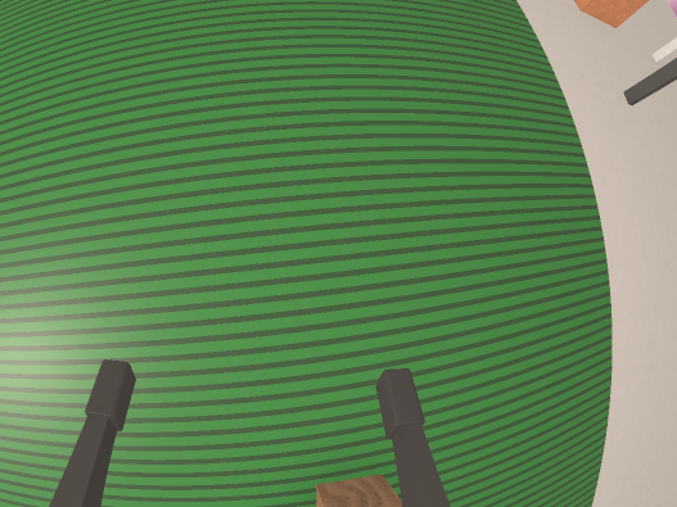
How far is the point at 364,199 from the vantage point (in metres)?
0.194

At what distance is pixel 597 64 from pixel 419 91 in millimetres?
1792

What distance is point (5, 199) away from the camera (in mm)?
146

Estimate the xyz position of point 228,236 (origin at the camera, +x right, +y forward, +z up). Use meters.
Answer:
(-0.056, 0.175, 0.009)

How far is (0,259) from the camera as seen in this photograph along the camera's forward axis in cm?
14.1

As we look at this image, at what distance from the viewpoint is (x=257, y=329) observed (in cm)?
17.2

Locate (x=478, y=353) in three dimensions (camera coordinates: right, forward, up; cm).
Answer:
(8.5, 19.9, -5.8)

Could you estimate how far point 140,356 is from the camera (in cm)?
15.7

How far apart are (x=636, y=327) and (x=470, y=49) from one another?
146.7 centimetres

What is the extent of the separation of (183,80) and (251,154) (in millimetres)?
66

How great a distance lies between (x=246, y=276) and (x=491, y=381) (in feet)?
0.521

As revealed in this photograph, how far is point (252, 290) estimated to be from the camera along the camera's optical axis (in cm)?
17.4

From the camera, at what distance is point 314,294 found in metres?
0.181

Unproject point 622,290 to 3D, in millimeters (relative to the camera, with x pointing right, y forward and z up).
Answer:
(1099, 1076, -126)

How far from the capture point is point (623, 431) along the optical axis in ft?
3.381

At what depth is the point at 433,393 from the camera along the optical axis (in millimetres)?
189

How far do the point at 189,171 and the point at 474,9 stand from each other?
266mm
